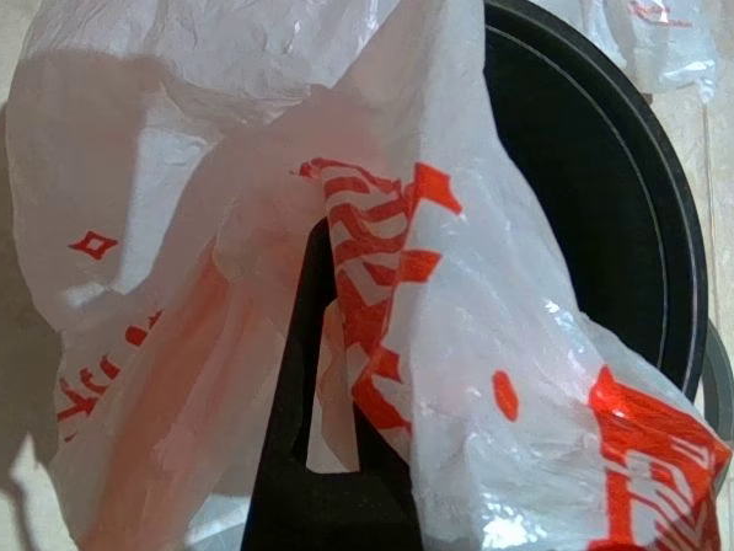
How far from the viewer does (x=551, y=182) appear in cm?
35.5

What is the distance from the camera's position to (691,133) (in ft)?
2.176

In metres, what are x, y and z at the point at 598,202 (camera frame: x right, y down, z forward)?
(0.095, -0.031, 0.343)

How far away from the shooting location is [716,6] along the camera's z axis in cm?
66.9

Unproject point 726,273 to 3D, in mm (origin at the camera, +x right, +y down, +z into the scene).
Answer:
(290, -2, 679)

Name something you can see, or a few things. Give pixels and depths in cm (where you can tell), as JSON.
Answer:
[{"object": "new bag", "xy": [252, 182]}, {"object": "bin", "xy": [596, 182], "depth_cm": 34.0}]

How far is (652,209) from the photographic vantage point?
12.87 inches

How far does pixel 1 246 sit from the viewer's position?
1.640 ft

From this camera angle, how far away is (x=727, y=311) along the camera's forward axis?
2.227ft

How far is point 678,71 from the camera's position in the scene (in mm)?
563

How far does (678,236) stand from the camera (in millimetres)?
321
